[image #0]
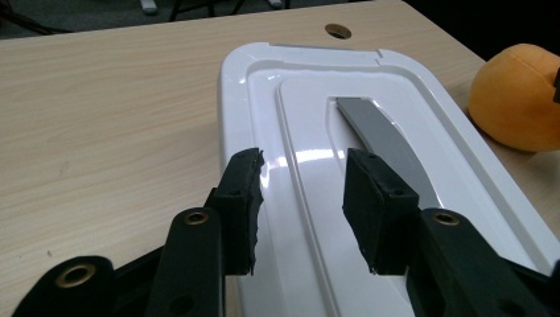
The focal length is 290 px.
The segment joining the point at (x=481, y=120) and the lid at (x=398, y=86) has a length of 0.247m.
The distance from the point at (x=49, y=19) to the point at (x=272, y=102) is 1.652m.
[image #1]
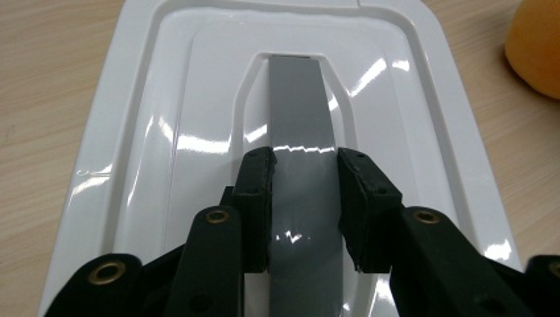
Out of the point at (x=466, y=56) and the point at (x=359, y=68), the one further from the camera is the point at (x=466, y=56).
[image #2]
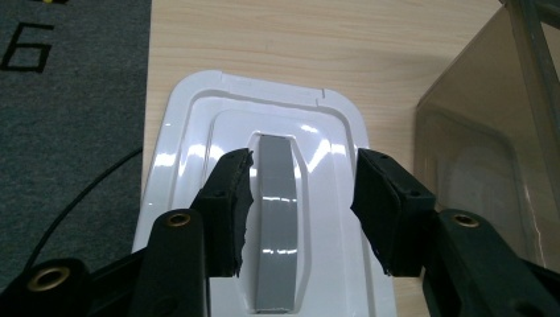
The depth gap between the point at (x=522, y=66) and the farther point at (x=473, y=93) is 0.052m.
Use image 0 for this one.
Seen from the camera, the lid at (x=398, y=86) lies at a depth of 0.220m.
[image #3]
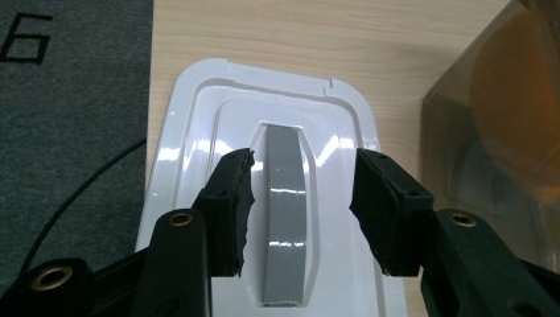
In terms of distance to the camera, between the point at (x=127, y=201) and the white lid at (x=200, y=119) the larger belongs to the point at (x=127, y=201).
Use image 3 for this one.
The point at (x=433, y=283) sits 0.067m from the camera.
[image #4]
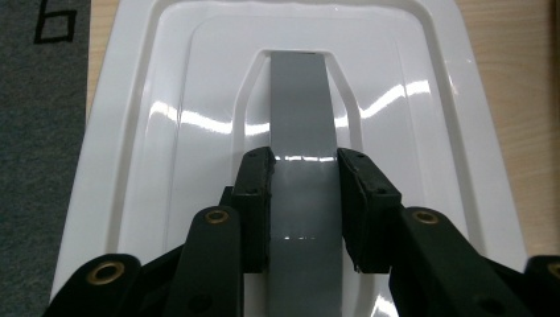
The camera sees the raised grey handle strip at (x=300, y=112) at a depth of 0.098m.
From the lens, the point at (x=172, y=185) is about 0.102m away.
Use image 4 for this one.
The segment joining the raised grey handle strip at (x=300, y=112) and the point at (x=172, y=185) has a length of 0.052m.
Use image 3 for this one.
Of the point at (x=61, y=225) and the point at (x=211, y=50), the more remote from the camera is the point at (x=61, y=225).
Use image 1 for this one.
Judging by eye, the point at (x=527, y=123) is 0.304m from the camera.
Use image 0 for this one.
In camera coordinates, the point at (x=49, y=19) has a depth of 1.306m.
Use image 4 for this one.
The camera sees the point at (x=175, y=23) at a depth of 0.134m.
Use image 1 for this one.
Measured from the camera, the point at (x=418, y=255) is 0.061m away.
